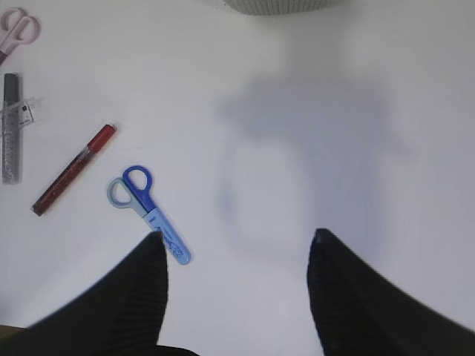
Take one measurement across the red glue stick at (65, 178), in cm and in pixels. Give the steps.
Real size ≈ 13.3 cm
Edges: (35, 213), (112, 125)
Apparent size = √((112 − 35)² + (213 − 125)²) = 117 px
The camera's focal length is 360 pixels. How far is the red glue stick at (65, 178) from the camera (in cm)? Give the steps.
Distance = focal length × real size / apparent size = 360 × 13.3 / 117 = 40.9 cm
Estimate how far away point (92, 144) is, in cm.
40.6
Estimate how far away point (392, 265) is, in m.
0.361
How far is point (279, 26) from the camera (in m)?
0.397
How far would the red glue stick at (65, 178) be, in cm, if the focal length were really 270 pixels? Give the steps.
Distance = focal length × real size / apparent size = 270 × 13.3 / 117 = 30.7 cm
